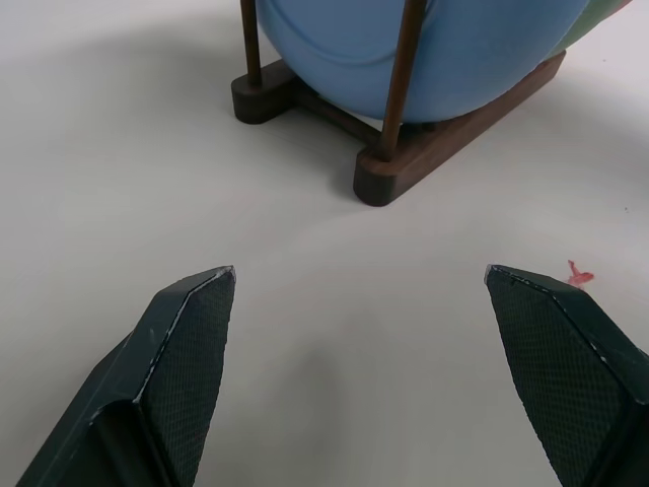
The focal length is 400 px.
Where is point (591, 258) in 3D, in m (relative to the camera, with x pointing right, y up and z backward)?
(0.122, -0.006, -0.181)

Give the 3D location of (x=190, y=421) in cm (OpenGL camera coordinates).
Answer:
(-2.4, -3.1, -7.0)

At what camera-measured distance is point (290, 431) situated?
4.57 inches

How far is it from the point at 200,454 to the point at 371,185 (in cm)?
14.1

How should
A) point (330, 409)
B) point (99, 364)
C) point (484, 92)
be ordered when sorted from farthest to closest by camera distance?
1. point (484, 92)
2. point (330, 409)
3. point (99, 364)

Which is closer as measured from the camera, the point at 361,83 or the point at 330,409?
the point at 330,409

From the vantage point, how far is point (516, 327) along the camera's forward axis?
0.088m

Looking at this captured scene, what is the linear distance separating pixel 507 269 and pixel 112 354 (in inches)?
3.37

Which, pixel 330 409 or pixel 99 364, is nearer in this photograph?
pixel 99 364

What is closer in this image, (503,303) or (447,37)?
(503,303)

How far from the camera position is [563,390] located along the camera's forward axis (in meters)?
0.071

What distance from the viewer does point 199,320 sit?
7.7 centimetres

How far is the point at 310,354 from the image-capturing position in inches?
5.33

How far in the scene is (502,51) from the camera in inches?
5.69

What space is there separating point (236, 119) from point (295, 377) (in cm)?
16.4

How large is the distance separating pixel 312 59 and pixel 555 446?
0.180 m

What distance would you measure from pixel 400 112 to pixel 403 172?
1.21 inches

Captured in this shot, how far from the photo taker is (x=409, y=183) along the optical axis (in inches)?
7.94

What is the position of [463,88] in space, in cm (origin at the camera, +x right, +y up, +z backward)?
(5.6, 6.4, -16.1)

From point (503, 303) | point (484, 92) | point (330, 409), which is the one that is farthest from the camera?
point (484, 92)

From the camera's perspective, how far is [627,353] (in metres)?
0.062

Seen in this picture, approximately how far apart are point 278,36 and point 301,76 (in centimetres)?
2.3

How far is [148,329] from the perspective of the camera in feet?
0.218
